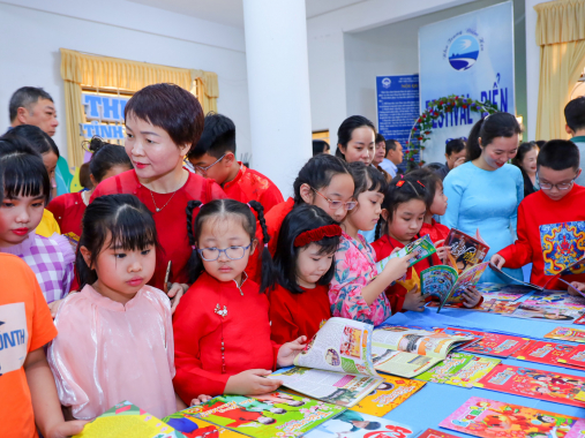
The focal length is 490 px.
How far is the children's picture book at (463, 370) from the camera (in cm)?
145.5
